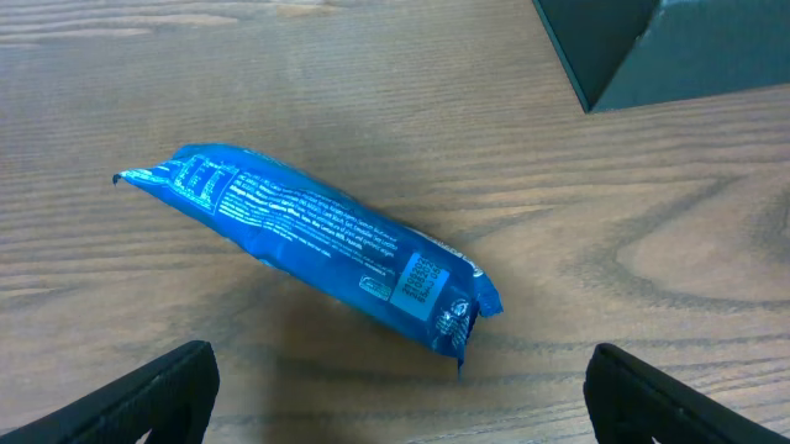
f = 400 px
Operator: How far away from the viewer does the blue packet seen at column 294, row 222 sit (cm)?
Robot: 17.6 cm
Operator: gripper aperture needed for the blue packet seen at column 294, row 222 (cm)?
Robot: 4.3 cm
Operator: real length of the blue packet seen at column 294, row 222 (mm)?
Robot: 155 mm
